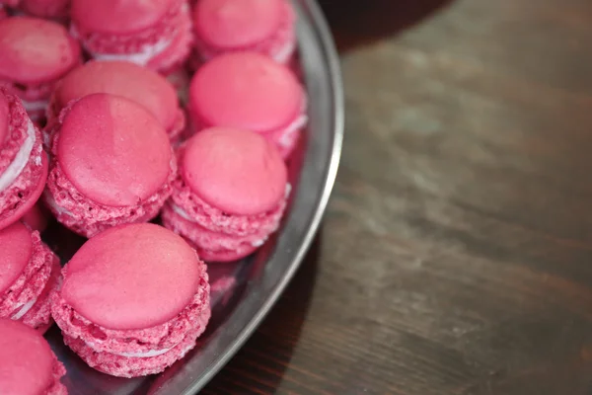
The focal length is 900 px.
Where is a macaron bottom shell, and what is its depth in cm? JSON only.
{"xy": [132, 361], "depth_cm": 26.2}
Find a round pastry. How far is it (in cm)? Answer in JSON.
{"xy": [133, 300], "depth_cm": 25.3}
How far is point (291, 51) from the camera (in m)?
0.36
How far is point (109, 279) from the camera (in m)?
0.25
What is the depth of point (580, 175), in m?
0.36
